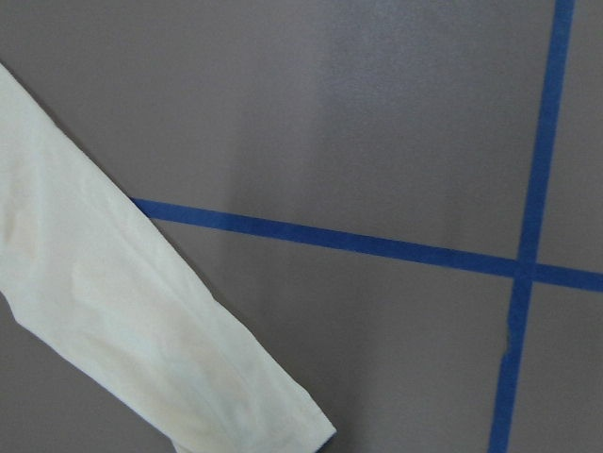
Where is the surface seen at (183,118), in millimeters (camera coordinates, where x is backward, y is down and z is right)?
(-255, -62, -70)

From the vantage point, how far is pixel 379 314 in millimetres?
241

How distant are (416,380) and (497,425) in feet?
0.157

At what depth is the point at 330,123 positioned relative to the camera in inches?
9.69

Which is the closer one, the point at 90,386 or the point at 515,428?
the point at 515,428

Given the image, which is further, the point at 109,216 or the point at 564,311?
the point at 109,216

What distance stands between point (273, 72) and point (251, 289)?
0.410 feet

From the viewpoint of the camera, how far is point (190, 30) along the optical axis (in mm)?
256

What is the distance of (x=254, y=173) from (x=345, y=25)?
3.87 inches

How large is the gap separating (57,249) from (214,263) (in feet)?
0.306

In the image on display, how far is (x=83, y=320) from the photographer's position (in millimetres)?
250

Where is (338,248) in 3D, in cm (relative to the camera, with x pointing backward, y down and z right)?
(-24.4, 1.3, 2.0)

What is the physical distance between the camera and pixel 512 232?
23.4 centimetres

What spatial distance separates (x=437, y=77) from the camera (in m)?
0.241

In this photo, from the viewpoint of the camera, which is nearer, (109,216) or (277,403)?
(277,403)

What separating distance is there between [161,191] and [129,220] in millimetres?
25

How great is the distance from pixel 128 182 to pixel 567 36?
0.258 m

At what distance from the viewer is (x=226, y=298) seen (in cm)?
25.0

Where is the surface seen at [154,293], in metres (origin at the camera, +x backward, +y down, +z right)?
(-0.246, 0.039, -0.084)

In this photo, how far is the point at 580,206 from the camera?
23.1cm

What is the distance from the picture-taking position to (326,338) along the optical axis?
24.3 cm
